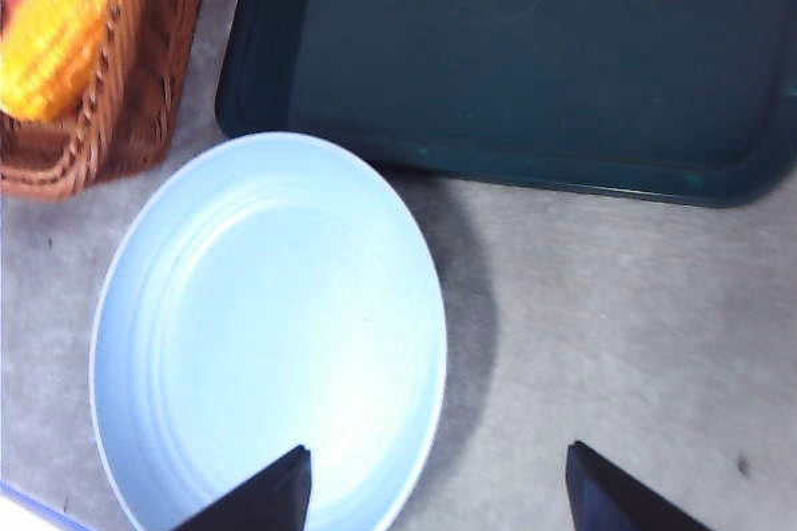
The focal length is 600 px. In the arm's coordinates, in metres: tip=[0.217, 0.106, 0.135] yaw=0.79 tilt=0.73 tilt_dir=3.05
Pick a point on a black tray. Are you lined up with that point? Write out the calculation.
Black tray: pixel (677, 100)
Spot straight below the gripper: (588, 446)
Gap right in the image ≈ 0.037 m
Gap up in the image ≈ 0.124 m
Image right, in the arm's axes = (cos(yaw), sin(yaw)) = (cos(0.79), sin(0.79)) = (0.704, 0.710)
Image up, in the arm's axes = (-sin(yaw), cos(yaw)) = (-0.710, 0.704)
Move = gap right * image right + gap up * image up = 0.037 * (0.704, 0.710) + 0.124 * (-0.710, 0.704) = (-0.062, 0.114) m
Target = tip + move = (0.217, 0.106) + (-0.062, 0.114) = (0.155, 0.220) m
Distance to move = sqrt((-0.062)^2 + 0.114^2) = 0.130 m
Lined up (within 0.02 m)? 0.130 >= 0.02, so no
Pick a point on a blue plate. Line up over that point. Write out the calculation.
Blue plate: pixel (271, 314)
Spot straight below the gripper: (588, 446)
Gap right in the image ≈ -0.149 m
Gap up in the image ≈ 0.058 m
Image right, in the arm's axes = (cos(yaw), sin(yaw)) = (cos(0.79), sin(0.79)) = (0.704, 0.710)
Image up, in the arm's axes = (-sin(yaw), cos(yaw)) = (-0.710, 0.704)
Move = gap right * image right + gap up * image up = -0.149 * (0.704, 0.710) + 0.058 * (-0.710, 0.704) = (-0.146, -0.065) m
Target = tip + move = (0.217, 0.106) + (-0.146, -0.065) = (0.071, 0.041) m
Distance to move = sqrt((-0.146)^2 + (-0.065)^2) = 0.160 m
Lined up before moving (within 0.02 m)? 0.160 >= 0.02, so no
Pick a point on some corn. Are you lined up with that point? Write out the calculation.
Corn: pixel (51, 36)
Spot straight below the gripper: (588, 446)
Gap right in the image ≈ -0.232 m
Gap up in the image ≈ 0.189 m
Image right, in the arm's axes = (cos(yaw), sin(yaw)) = (cos(0.79), sin(0.79)) = (0.704, 0.710)
Image up, in the arm's axes = (-sin(yaw), cos(yaw)) = (-0.710, 0.704)
Move = gap right * image right + gap up * image up = -0.232 * (0.704, 0.710) + 0.189 * (-0.710, 0.704) = (-0.298, -0.032) m
Target = tip + move = (0.217, 0.106) + (-0.298, -0.032) = (-0.081, 0.074) m
Distance to move = sqrt((-0.298)^2 + (-0.032)^2) = 0.300 m
Lined up (within 0.02 m)? 0.300 >= 0.02, so no
